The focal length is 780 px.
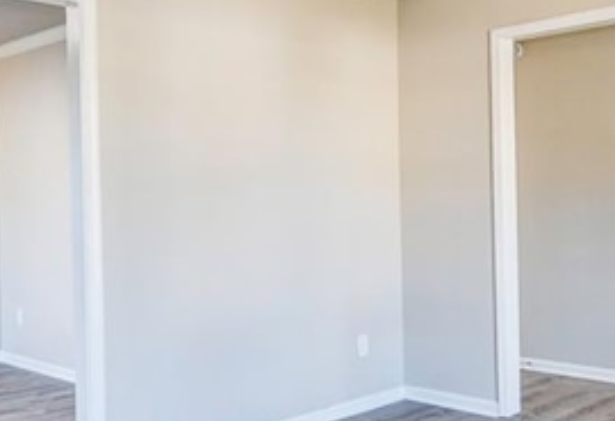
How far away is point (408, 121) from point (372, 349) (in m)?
1.34

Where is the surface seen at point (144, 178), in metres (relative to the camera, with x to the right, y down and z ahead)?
(-0.69, -0.14, 3.61)

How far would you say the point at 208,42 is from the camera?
150 inches

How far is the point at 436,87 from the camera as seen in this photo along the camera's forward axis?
4.40 metres

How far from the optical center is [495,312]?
4.13 m

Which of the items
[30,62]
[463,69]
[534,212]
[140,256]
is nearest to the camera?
[140,256]

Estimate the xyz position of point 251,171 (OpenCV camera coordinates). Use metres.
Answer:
(-0.26, -0.19, 3.98)

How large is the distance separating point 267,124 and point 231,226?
1.81 ft

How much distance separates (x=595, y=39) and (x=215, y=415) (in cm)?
317

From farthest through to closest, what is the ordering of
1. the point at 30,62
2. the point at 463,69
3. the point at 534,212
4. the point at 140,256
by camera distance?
the point at 30,62
the point at 534,212
the point at 463,69
the point at 140,256

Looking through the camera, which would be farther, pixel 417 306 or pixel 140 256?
pixel 417 306

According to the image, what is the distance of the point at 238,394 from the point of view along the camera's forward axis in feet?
12.9

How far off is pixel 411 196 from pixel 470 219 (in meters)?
0.46

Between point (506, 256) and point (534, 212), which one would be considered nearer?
point (506, 256)

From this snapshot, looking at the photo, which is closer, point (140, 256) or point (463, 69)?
point (140, 256)

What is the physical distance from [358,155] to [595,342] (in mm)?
1962

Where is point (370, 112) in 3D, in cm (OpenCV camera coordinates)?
(37, -56, 448)

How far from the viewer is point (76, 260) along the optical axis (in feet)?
11.6

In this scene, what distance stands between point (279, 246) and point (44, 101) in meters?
2.67

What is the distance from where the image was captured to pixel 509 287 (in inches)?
162

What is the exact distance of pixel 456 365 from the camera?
4346 millimetres

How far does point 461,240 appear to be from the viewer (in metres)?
4.28

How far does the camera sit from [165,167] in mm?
3671
